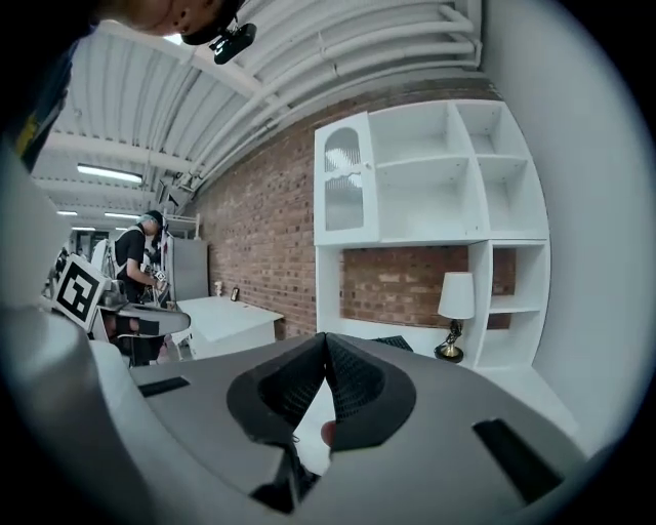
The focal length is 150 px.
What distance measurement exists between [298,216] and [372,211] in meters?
0.72

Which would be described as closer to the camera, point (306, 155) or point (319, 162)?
point (319, 162)

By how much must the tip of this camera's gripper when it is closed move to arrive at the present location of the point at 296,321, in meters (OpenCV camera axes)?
(-0.242, 0.446, 1.072)

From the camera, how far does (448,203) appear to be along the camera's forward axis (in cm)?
62.4

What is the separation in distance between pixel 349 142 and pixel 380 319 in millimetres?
963

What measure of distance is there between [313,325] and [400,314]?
0.63 m

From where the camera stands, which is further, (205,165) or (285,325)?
(205,165)

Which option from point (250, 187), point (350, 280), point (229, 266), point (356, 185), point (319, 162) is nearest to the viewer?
point (356, 185)

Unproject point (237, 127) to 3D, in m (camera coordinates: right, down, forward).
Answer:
(-0.938, -1.366, 1.176)

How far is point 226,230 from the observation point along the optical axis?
1.74 meters

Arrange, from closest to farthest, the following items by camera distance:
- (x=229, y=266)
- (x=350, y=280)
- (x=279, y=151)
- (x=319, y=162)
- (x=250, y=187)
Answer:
(x=319, y=162) < (x=350, y=280) < (x=279, y=151) < (x=250, y=187) < (x=229, y=266)

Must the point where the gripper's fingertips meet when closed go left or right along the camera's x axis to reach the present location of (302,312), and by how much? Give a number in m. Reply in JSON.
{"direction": "left", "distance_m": 0.185}

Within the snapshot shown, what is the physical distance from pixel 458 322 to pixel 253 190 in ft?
6.32

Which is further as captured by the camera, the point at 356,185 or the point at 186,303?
the point at 186,303

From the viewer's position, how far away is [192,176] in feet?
6.01

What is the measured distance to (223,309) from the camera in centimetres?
127.9

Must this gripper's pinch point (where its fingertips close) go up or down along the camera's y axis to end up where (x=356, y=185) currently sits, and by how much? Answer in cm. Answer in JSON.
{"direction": "up", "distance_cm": 36.6}

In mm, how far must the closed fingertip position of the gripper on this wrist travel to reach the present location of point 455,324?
731

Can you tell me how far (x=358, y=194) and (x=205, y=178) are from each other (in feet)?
8.23

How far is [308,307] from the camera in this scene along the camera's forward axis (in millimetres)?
1124

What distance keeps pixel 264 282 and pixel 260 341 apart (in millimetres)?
531

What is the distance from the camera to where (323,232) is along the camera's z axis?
68.9 centimetres

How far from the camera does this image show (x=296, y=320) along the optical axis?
1.18 meters

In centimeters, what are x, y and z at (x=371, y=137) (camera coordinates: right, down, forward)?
(19.4, -53.9, 57.1)

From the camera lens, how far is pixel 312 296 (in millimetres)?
1104

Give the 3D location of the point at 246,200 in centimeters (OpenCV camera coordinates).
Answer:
(-88.7, -64.3, 151.9)

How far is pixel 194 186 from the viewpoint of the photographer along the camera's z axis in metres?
1.95
